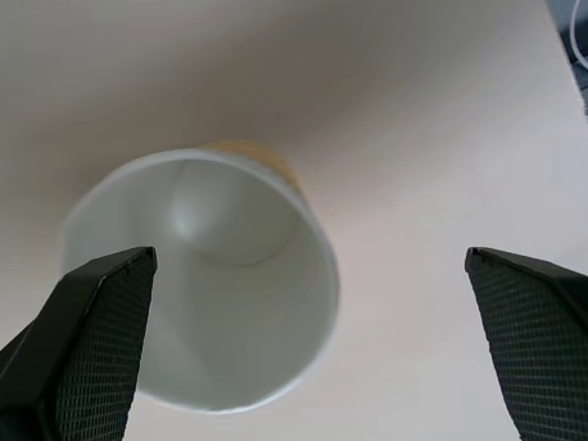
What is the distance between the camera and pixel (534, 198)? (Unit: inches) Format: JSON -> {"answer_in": 8.3}
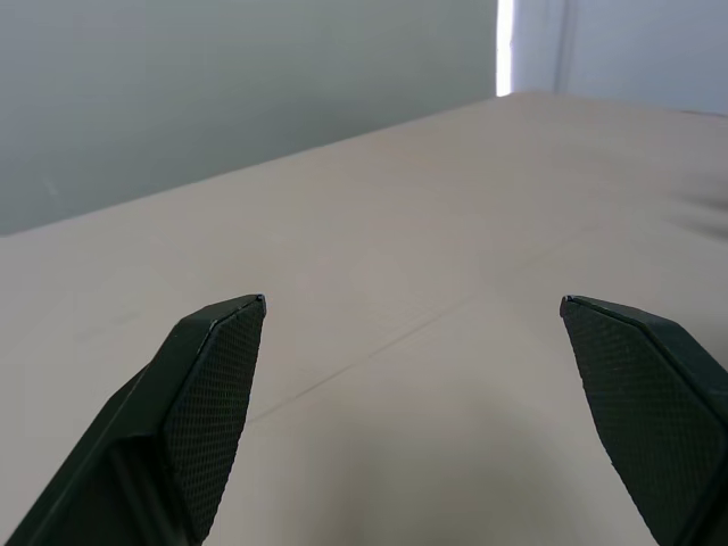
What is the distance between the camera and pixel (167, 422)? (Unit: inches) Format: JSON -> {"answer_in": 2.3}
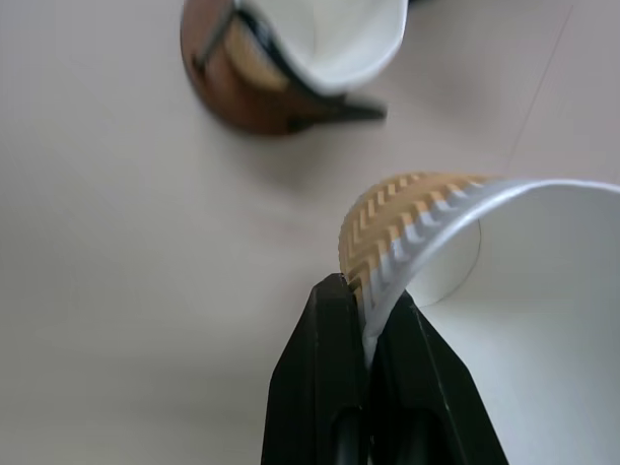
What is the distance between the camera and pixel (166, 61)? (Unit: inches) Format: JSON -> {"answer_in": 8.8}
